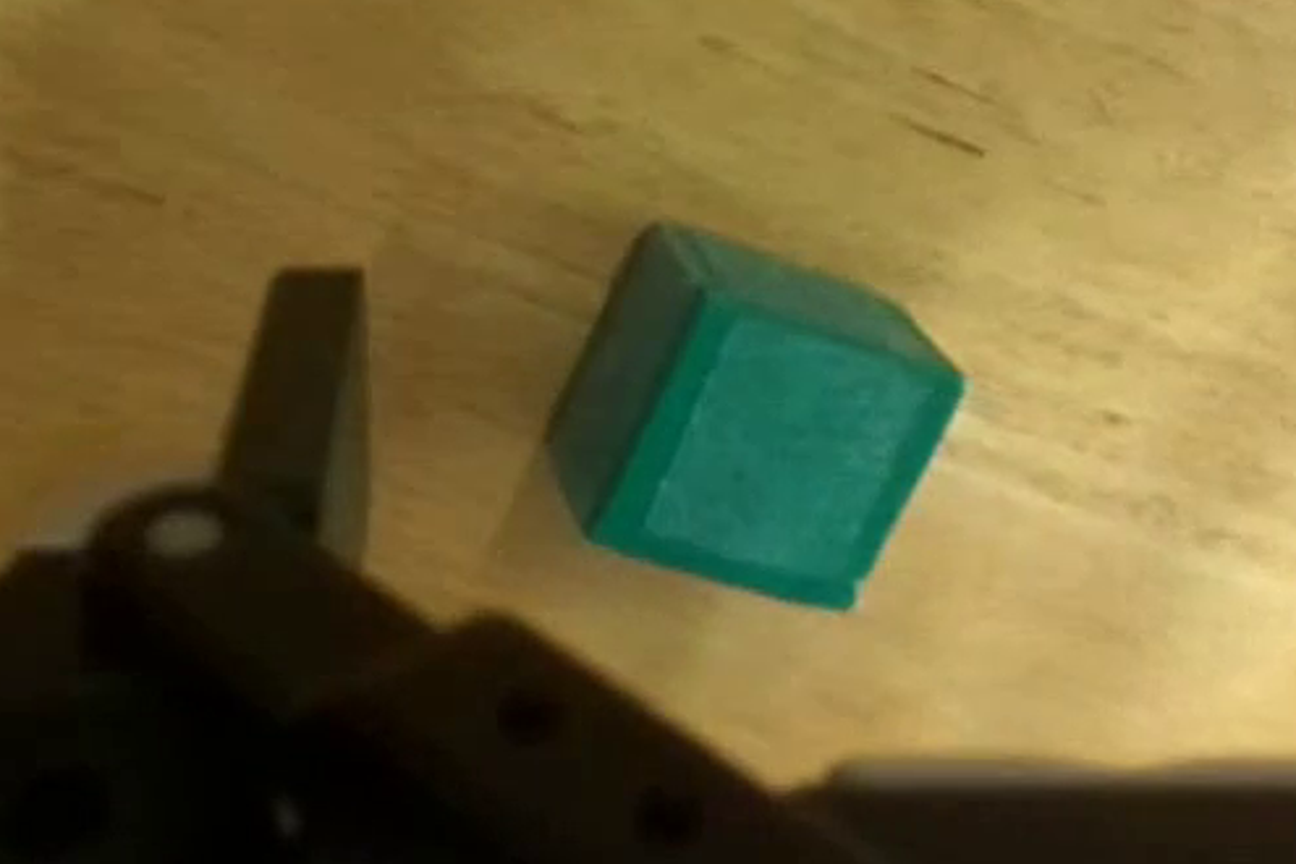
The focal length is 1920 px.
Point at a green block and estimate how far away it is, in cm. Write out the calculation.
Position in the image: (765, 433)
Edges: (583, 354), (913, 495)
Size in pixels = √((913 − 583)² + (495 − 354)²) = 359 px
Real size ≈ 4.2 cm
Distance from the camera = focal length × real size ÷ size in pixels = 1920 × 4.2 ÷ 359 = 22.5 cm
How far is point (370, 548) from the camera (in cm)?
23.9
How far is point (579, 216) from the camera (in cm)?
23.0
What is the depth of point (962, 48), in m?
0.23
